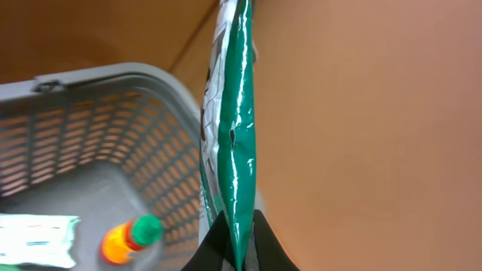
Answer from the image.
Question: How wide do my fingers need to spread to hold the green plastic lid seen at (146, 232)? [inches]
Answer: 1.6 inches.

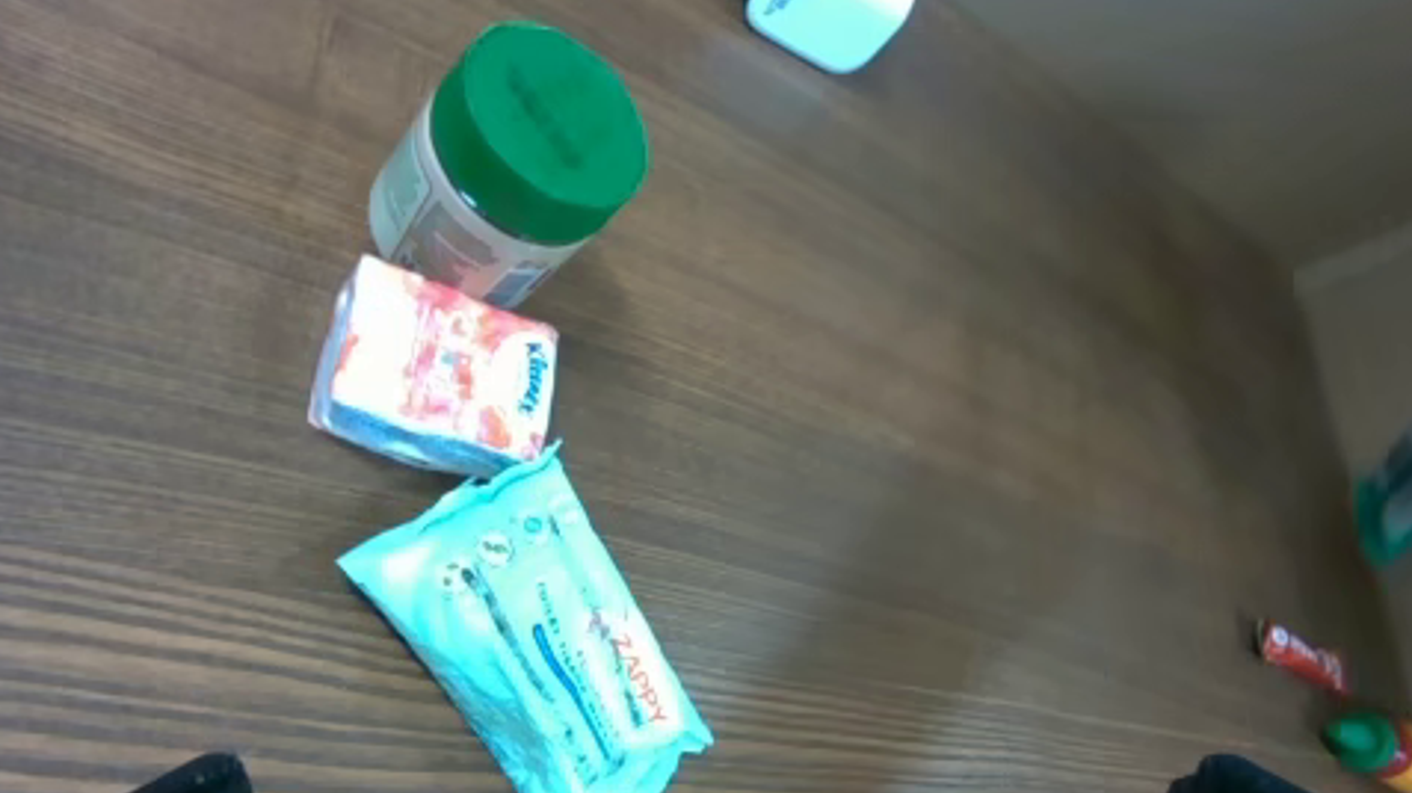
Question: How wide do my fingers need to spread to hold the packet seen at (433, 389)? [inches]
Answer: 2.9 inches.

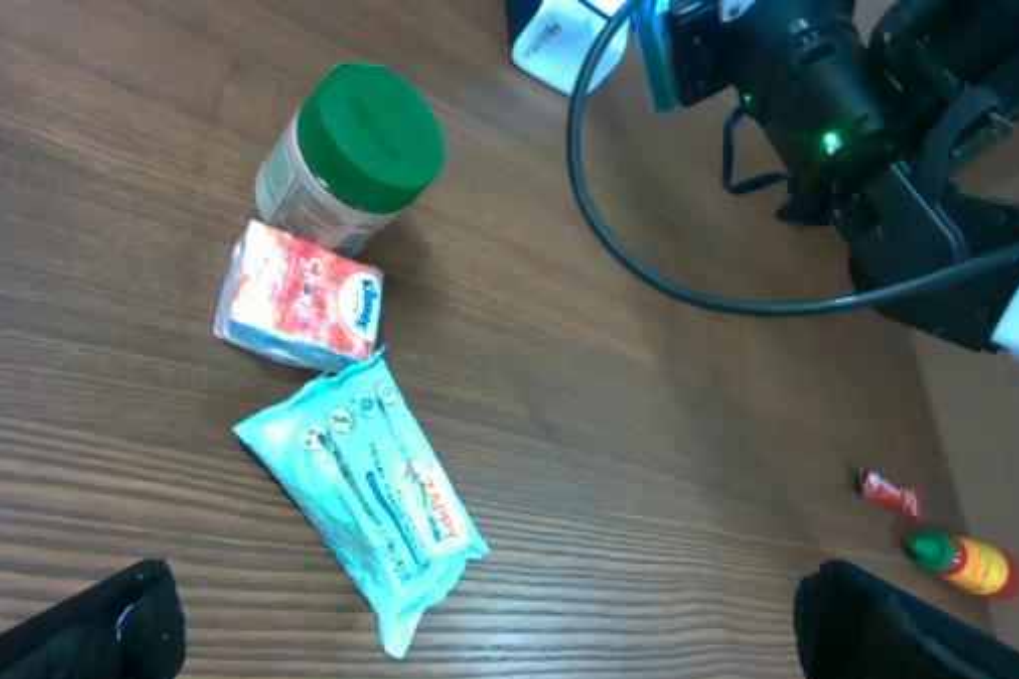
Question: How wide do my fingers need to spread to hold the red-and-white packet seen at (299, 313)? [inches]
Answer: 2.8 inches.

